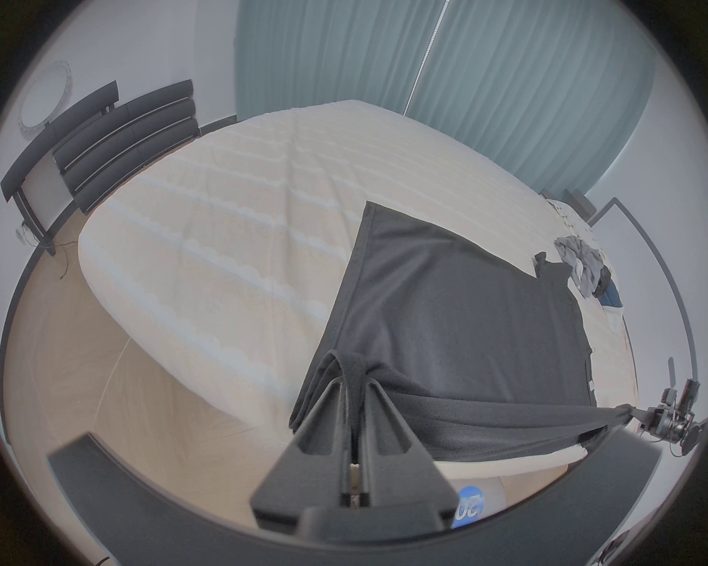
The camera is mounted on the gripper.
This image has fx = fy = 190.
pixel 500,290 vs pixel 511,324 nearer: pixel 511,324
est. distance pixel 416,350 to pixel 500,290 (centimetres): 19.1
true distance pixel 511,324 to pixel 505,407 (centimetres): 11.2
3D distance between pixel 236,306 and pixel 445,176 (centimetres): 55.1
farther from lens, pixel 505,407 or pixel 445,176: pixel 445,176
